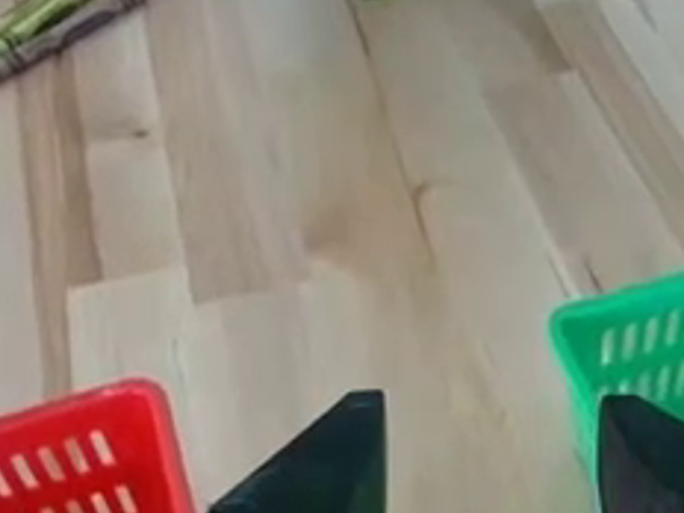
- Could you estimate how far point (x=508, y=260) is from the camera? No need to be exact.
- About 34 centimeters from the camera.
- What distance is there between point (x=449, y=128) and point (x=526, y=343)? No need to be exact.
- Straight line: 11 centimeters.
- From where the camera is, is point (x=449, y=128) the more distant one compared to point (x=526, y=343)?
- yes
